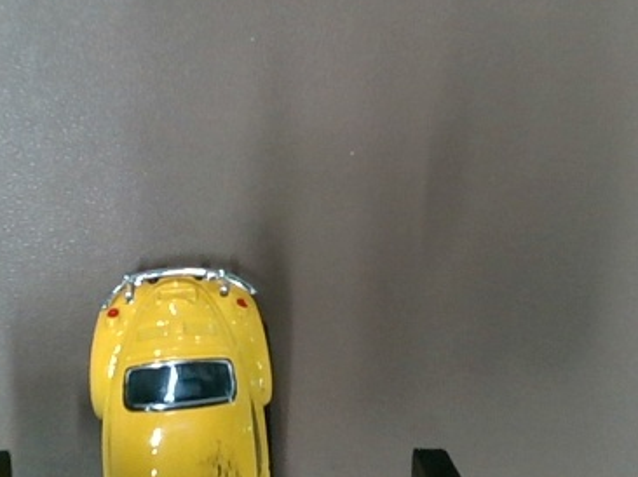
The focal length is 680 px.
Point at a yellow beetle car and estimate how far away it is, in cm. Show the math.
Pixel: (178, 366)
Opposite edges: (104, 450), (266, 440)
Size in the image = √((266 - 104)² + (450 - 440)²) = 162 px
True size ≈ 3.8 cm
Distance = focal length × true size / size in the image = 680 × 3.8 / 162 = 16.0 cm
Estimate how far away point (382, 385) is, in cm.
19.5
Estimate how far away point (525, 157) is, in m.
0.191
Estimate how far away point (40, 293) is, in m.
0.184
